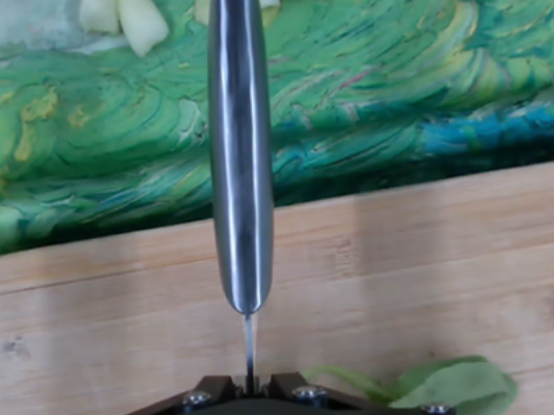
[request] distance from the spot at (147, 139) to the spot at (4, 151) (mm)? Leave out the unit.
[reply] 71
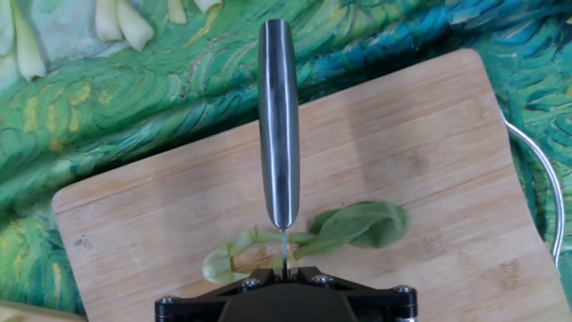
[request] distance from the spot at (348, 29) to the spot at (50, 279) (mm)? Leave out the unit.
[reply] 297
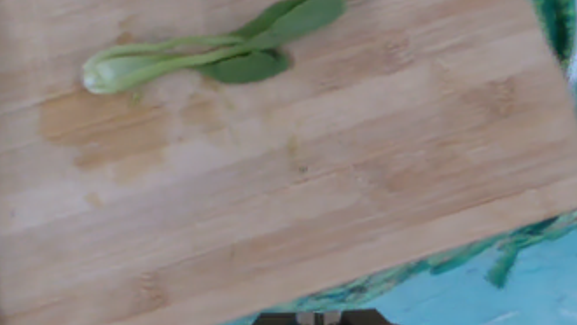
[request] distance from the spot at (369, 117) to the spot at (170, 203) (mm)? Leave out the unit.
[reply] 99
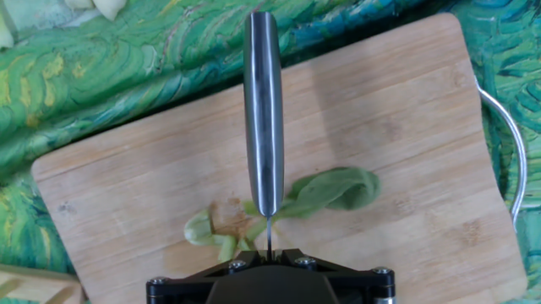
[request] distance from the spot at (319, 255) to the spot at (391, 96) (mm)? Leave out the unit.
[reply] 134
